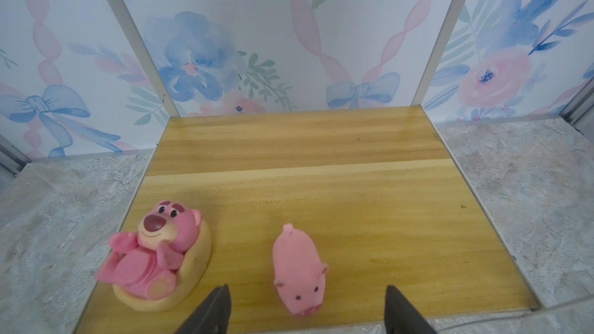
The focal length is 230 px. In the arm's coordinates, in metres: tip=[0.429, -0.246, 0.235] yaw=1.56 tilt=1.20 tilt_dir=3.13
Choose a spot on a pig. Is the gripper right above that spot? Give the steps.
Pig: pixel (300, 272)
Spot straight below the gripper: (306, 325)
Offset right in the image ≈ -0.003 m
Offset up in the image ≈ 0.020 m
Image right, in the arm's axes = (cos(yaw), sin(yaw)) = (cos(1.56), sin(1.56)) = (0.011, 1.000)
Image up, in the arm's axes = (-sin(yaw), cos(yaw)) = (-1.000, 0.011)
Move = offset right × image right + offset up × image up = -0.003 × (0.011, 1.000) + 0.020 × (-1.000, 0.011) = (-0.020, -0.003) m
New position = tip + move = (0.429, -0.246) + (-0.020, -0.003) = (0.409, -0.249) m
Length of the move = √((-0.020)² + (-0.003)²) = 0.02022 m
Lined up (within 0.02 m)? 0.02022 ≥ 0.02, so no
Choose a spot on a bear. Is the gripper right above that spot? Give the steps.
Bear: pixel (155, 255)
Spot straight below the gripper: (306, 325)
Offset right in the image ≈ -0.088 m
Offset up in the image ≈ 0.027 m
Image right, in the arm's axes = (cos(yaw), sin(yaw)) = (cos(1.56), sin(1.56)) = (0.011, 1.000)
Image up, in the arm's axes = (-sin(yaw), cos(yaw)) = (-1.000, 0.011)
Move = offset right × image right + offset up × image up = -0.088 × (0.011, 1.000) + 0.027 × (-1.000, 0.011) = (-0.028, -0.088) m
New position = tip + move = (0.429, -0.246) + (-0.028, -0.088) = (0.401, -0.334) m
Length of the move = √((-0.028)² + (-0.088)²) = 0.092 m
Lined up (within 0.02 m)? 0.092 ≥ 0.02, so no
